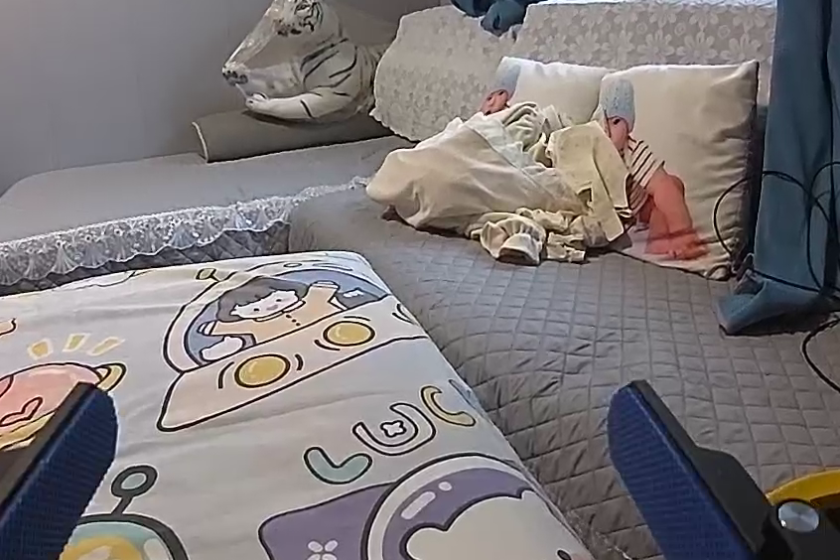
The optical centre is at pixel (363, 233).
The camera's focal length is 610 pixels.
[request] Express the location of the plush tiger relative to the camera as a 3D vector in m, with the axes being x right, y down, z forward.
[reply] (-0.263, -0.561, 2.295)
